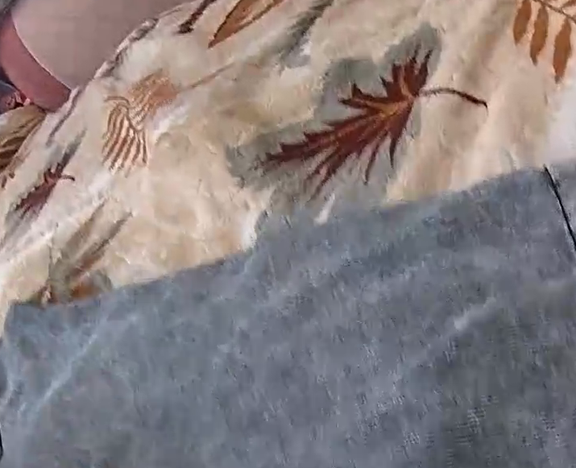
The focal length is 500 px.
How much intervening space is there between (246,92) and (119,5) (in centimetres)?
40.0

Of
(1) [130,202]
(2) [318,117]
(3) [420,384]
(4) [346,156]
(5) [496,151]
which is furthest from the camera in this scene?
(1) [130,202]

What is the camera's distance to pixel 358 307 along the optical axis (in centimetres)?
18.7

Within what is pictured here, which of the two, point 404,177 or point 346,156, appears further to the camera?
point 346,156

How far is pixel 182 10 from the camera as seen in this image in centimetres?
56.6

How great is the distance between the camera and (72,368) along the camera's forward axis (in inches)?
10.79

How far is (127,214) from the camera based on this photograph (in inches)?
13.84

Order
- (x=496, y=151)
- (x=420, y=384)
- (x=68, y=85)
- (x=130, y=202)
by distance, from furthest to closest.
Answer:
(x=68, y=85)
(x=130, y=202)
(x=496, y=151)
(x=420, y=384)

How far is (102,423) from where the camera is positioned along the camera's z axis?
0.767ft

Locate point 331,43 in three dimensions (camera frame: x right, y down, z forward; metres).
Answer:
(0.028, -0.133, 0.324)

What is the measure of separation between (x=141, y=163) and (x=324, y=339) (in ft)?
0.826

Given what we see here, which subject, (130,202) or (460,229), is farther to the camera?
(130,202)

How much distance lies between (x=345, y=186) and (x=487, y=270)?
94 mm

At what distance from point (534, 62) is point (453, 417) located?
0.191 metres

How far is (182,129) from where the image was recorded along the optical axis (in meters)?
0.325

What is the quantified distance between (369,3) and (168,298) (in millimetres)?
248

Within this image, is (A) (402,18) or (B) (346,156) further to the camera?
(A) (402,18)

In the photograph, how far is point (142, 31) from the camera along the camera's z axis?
1.952ft

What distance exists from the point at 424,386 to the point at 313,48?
25.6 cm

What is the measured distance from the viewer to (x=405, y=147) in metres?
0.233

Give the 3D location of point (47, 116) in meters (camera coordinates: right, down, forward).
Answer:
(-0.352, -0.198, 0.673)

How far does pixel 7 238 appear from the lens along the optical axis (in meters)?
0.494

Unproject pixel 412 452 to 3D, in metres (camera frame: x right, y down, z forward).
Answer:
(0.040, 0.067, 0.142)
